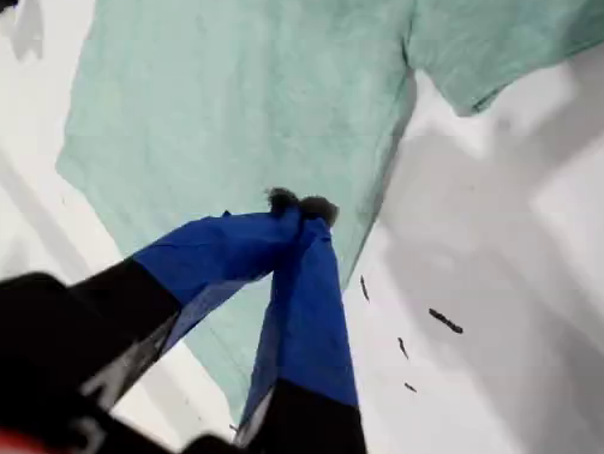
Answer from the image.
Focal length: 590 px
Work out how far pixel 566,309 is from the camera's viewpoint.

about 8.1 in

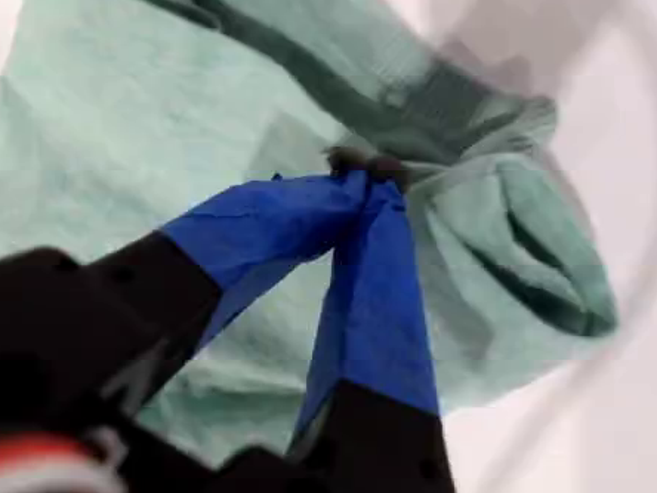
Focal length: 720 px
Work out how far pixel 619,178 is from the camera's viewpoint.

about 8.0 in

